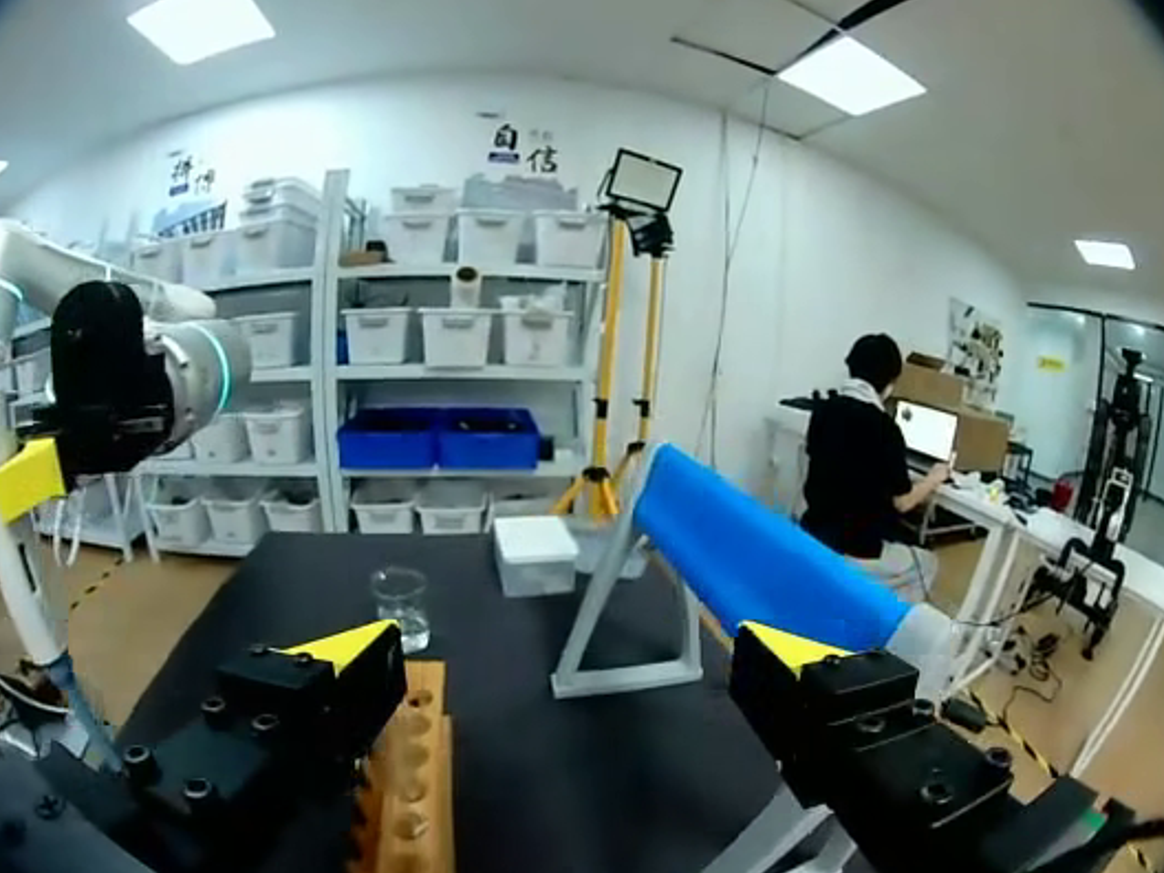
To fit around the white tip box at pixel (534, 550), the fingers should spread 11.0 cm.
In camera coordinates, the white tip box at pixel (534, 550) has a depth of 62.6 cm.
